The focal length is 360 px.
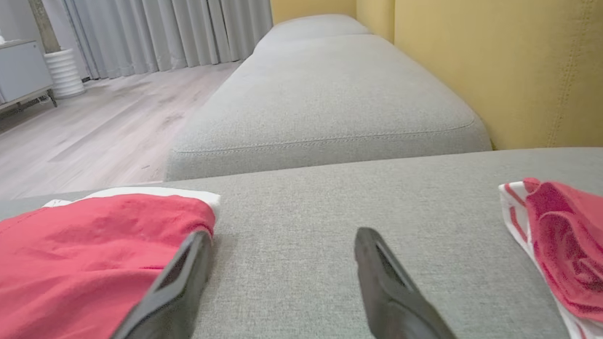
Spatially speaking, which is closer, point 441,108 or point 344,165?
point 344,165

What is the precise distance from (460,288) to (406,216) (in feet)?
0.262

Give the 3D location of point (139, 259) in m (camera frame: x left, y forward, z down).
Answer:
(0.099, 0.208, 0.054)

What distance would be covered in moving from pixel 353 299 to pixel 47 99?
352.5 centimetres

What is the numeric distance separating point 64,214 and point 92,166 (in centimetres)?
146.1

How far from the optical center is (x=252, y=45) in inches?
139.70

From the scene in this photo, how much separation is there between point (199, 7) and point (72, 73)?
1.267 metres

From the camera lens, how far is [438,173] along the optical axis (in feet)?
1.169

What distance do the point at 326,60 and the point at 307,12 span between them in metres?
1.934

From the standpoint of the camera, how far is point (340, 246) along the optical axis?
0.251 metres

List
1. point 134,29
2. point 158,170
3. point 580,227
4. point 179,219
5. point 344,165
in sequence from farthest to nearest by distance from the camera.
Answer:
1. point 134,29
2. point 158,170
3. point 344,165
4. point 179,219
5. point 580,227

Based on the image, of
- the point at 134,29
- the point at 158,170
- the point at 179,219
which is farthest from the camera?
the point at 134,29

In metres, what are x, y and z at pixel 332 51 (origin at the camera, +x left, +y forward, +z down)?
(-0.089, 1.127, -0.349)

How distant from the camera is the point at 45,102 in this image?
291.1cm

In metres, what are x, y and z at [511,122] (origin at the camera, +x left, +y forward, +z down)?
(-0.323, 0.581, -0.071)

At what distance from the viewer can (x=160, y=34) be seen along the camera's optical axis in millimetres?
3504

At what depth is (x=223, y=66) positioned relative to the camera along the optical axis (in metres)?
3.348

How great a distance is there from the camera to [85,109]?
251.1 centimetres

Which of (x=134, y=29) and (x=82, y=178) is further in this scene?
(x=134, y=29)

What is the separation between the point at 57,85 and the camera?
2853 mm

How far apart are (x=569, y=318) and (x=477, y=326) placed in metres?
0.044

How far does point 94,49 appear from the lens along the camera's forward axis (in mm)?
3543

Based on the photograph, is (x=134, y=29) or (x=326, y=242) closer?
(x=326, y=242)
